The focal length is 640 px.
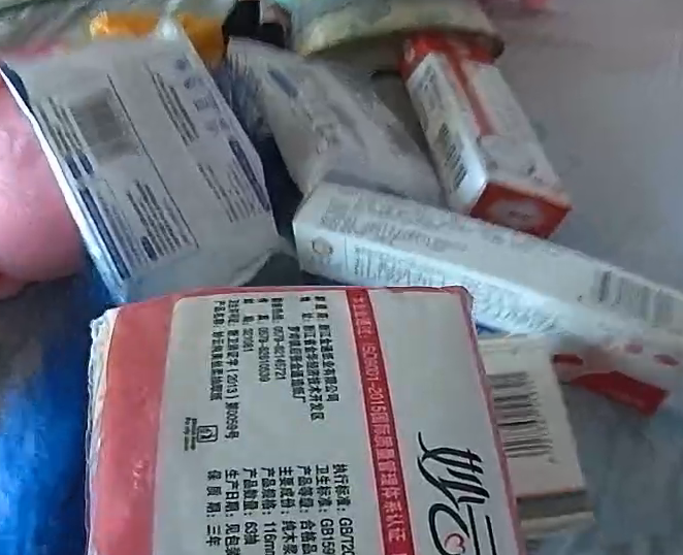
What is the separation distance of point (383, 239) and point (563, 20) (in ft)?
0.935

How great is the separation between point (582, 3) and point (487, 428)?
405 mm

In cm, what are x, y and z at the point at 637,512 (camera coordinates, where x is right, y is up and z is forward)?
(9.3, -6.7, 17.2)

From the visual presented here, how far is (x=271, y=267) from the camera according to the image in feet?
0.774

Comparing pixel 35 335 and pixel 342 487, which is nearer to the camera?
pixel 342 487

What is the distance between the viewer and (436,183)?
24.7 cm

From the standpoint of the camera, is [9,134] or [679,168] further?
[679,168]

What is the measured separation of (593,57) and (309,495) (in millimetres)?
348

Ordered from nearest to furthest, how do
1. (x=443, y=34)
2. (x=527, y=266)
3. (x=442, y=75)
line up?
(x=527, y=266)
(x=442, y=75)
(x=443, y=34)

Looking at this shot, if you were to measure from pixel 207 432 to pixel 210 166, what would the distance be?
0.442 feet

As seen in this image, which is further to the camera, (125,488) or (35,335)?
(35,335)

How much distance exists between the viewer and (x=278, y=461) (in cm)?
10.3

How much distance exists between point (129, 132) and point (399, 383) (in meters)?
0.144

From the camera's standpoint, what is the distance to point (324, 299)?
0.133 meters

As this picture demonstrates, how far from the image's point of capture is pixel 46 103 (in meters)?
0.198

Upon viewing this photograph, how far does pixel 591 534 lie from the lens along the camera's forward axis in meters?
0.168

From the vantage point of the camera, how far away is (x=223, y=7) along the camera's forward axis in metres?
0.412

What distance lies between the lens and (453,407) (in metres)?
0.115

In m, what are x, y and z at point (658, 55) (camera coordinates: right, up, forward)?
(0.202, 0.159, 0.364)

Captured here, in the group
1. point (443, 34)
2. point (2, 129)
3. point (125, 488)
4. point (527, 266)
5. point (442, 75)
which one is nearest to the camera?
point (125, 488)

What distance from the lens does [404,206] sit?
0.683 feet

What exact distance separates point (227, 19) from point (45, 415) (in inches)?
10.62

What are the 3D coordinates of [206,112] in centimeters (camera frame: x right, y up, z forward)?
(-4.8, 6.3, 22.8)
